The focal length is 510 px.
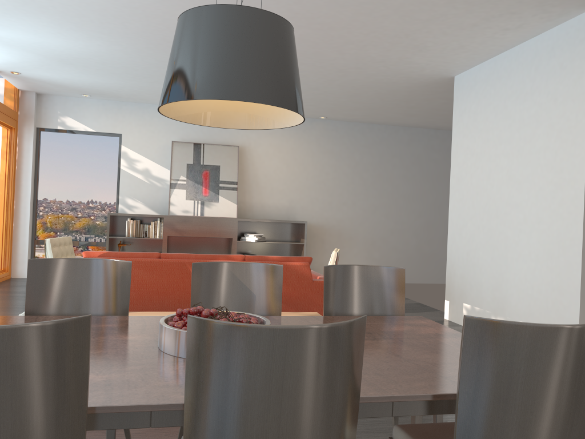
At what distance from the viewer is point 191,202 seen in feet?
29.4

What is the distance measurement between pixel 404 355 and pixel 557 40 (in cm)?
415

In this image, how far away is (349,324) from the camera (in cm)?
127

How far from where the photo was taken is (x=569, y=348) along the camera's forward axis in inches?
53.4

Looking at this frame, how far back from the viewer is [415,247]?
10.3m

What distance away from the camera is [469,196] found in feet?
20.1

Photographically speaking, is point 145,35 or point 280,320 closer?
point 280,320

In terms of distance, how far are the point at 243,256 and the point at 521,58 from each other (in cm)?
354

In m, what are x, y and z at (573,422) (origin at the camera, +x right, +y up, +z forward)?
(0.78, -0.58, 1.41)

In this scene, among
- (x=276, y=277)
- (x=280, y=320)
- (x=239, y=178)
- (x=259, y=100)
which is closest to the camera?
(x=259, y=100)

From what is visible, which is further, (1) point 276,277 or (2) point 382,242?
(2) point 382,242

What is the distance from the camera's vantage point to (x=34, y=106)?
28.1ft

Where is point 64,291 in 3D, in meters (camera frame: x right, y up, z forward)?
(-1.14, -0.38, 2.52)

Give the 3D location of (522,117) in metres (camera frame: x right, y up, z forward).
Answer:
(2.38, 1.01, 5.24)

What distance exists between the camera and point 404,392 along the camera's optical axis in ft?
4.98

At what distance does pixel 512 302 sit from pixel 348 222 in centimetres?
489

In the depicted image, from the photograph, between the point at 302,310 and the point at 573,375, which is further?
the point at 302,310

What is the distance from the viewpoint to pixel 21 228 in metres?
8.54

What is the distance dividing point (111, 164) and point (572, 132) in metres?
7.30

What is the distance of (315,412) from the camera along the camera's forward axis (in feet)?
4.06

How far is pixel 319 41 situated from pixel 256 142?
4.18 meters

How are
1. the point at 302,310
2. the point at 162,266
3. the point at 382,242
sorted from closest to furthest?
1. the point at 162,266
2. the point at 302,310
3. the point at 382,242

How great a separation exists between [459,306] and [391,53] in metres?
3.15
